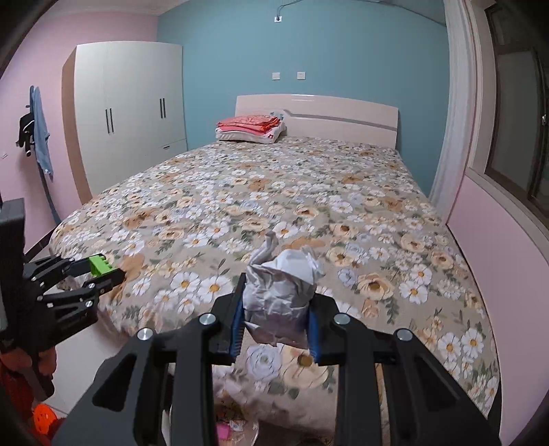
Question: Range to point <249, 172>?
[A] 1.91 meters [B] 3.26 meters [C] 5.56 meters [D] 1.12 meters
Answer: [D]

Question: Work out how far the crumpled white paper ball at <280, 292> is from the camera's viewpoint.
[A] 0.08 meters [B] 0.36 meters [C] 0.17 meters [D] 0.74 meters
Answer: [A]

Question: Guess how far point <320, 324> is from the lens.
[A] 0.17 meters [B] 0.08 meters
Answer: [B]

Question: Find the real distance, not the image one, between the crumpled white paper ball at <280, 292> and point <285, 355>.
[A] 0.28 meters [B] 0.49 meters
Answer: [A]

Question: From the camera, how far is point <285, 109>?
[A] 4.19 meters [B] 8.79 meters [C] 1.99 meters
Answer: [C]

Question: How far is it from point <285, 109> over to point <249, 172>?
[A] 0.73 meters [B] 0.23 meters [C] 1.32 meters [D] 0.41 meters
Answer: [C]

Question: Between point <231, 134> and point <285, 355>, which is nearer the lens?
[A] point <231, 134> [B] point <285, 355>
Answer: [B]

